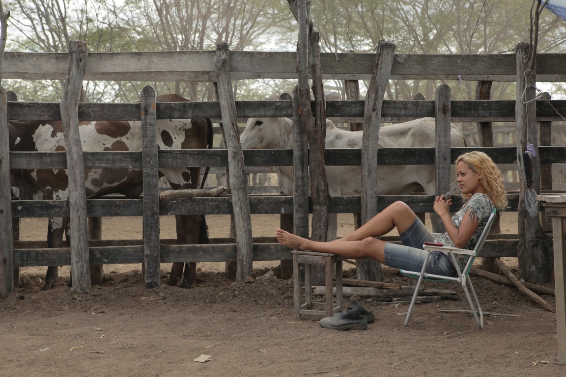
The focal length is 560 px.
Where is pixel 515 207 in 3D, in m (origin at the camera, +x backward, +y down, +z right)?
(-5.78, 0.20, 2.42)

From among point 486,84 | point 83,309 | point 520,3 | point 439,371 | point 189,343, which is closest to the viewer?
point 439,371

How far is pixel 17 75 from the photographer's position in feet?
19.5

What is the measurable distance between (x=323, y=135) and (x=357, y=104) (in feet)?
1.75

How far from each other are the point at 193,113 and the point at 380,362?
3.19m

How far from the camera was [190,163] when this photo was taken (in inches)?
221

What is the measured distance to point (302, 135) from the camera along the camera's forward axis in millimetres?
5559

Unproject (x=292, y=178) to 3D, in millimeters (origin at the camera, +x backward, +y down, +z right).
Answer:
(-7215, -124, 124)

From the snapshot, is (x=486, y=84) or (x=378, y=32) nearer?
(x=486, y=84)

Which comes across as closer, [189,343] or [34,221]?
[189,343]

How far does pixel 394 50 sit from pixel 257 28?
1396cm

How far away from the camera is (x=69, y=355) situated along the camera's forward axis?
3.85 m

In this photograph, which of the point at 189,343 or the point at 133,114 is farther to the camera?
the point at 133,114

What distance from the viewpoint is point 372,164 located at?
5.55 m

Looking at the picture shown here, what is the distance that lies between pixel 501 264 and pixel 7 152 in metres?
5.08

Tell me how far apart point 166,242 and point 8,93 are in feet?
8.51

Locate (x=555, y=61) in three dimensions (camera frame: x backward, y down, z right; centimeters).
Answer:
(-573, -131, 281)

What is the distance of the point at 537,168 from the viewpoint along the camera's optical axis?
5.62 meters

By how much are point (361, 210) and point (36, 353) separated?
3210 mm

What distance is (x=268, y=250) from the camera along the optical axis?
18.5 feet

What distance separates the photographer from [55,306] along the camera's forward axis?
525 centimetres

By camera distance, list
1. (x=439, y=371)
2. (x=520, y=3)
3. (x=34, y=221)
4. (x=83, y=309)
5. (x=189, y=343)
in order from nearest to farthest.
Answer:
(x=439, y=371) < (x=189, y=343) < (x=83, y=309) < (x=34, y=221) < (x=520, y=3)

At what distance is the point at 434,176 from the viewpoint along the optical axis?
6.90 meters
